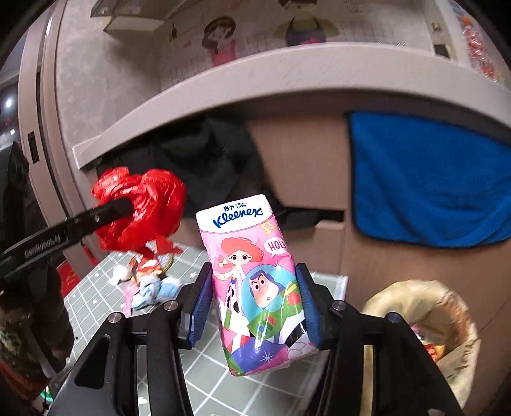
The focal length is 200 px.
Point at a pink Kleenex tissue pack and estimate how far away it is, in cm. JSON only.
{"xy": [256, 291], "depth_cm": 9.7}
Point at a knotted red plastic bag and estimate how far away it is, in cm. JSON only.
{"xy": [156, 194], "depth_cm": 16.1}
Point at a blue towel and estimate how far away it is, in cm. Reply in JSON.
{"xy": [408, 192], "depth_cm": 18.4}
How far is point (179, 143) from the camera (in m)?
0.300
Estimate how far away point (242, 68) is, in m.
0.185
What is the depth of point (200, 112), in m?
0.252
